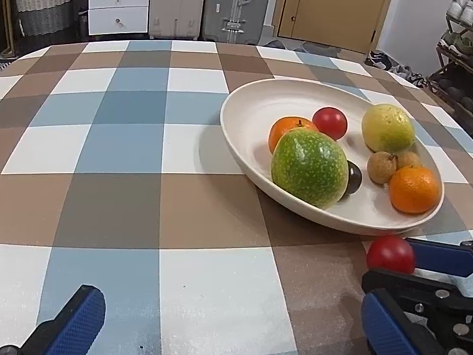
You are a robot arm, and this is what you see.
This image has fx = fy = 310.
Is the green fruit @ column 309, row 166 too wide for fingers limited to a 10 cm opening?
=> no
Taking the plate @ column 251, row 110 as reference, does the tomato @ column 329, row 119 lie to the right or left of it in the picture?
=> right
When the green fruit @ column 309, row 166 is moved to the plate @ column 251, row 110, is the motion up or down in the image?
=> up
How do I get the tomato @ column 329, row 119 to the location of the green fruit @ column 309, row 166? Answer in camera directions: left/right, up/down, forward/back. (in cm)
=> 4.0 to the left / 5.2 down / 8.2 back
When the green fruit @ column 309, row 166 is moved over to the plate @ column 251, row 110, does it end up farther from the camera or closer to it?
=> farther
